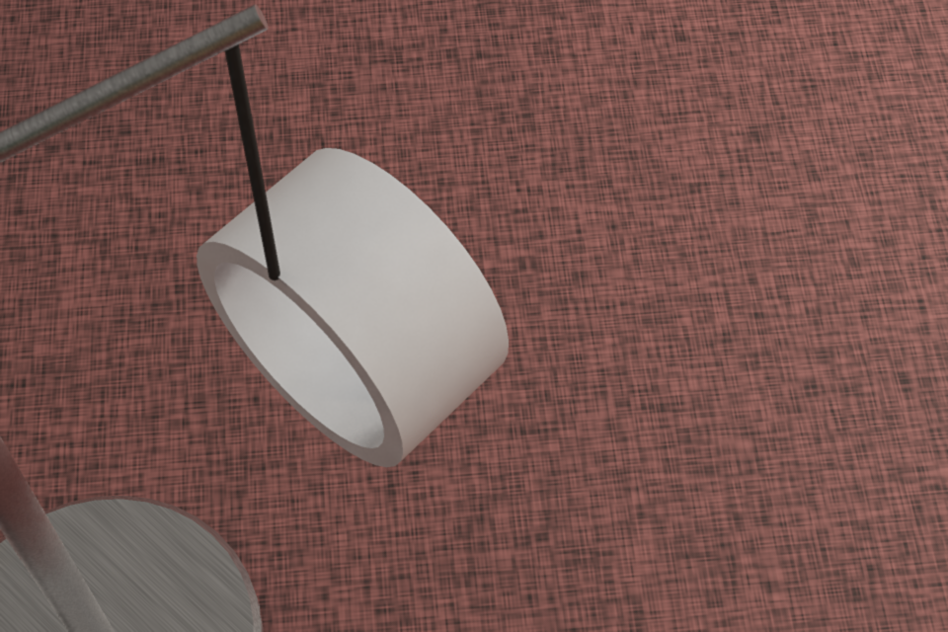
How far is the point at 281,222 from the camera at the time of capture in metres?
0.46

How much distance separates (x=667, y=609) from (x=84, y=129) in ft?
1.25

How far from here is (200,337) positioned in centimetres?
73.1

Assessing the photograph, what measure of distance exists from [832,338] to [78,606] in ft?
1.21

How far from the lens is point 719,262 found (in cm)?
75.6

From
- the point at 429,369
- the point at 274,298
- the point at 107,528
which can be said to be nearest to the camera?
the point at 429,369

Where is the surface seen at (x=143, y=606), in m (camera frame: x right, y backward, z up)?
(-0.139, -0.650, -0.122)

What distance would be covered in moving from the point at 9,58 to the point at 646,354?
37.0cm

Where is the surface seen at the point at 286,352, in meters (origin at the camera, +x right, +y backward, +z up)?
(-0.063, -0.524, -0.012)

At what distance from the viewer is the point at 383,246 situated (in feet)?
1.49

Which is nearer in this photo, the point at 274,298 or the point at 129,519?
the point at 274,298

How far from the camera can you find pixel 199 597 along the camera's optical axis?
65.2 centimetres

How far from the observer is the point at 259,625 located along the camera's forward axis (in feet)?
2.13

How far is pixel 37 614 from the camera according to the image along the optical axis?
2.125 feet

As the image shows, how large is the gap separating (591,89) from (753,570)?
0.27 meters

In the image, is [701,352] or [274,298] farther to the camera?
[701,352]

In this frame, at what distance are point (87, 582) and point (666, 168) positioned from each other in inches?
13.63

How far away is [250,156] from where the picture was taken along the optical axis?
0.39 m

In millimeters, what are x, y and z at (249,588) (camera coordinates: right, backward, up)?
(-95, -656, -116)

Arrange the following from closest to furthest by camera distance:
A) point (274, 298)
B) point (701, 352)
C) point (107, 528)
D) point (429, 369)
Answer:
point (429, 369), point (274, 298), point (107, 528), point (701, 352)

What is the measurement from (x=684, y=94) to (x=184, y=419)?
309 mm

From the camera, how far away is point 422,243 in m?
0.46

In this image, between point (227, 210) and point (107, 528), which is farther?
point (227, 210)
